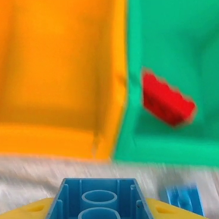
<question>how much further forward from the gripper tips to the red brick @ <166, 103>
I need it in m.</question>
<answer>Approximately 0.141 m</answer>
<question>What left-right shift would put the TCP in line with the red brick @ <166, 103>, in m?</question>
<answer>Right: 0.064 m</answer>
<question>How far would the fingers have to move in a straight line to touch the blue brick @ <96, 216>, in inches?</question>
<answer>Approximately 0.3 in</answer>
